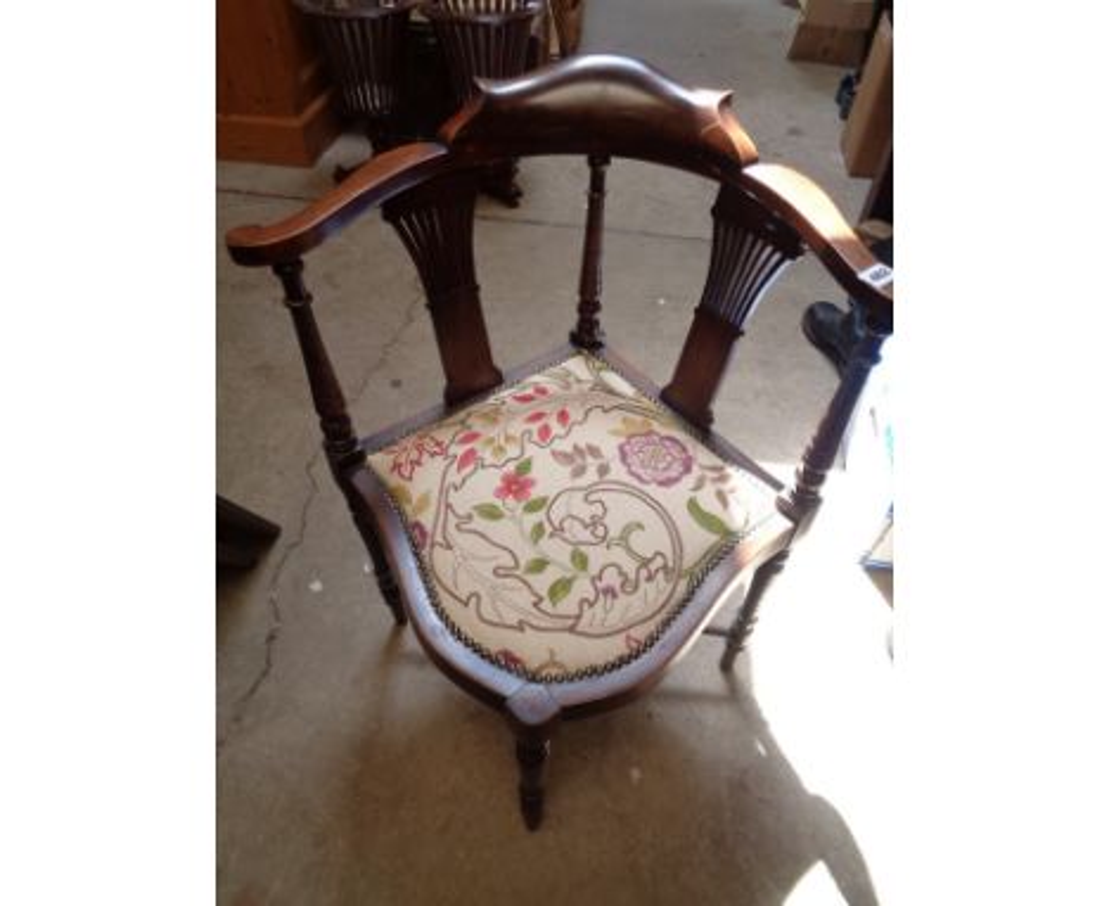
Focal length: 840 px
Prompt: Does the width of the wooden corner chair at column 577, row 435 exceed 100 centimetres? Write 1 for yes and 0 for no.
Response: 0

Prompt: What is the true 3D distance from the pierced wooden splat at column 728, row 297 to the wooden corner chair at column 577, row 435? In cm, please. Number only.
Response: 24.2

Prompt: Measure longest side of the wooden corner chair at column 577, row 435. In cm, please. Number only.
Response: 86.4

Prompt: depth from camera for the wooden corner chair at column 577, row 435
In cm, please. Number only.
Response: 101.3

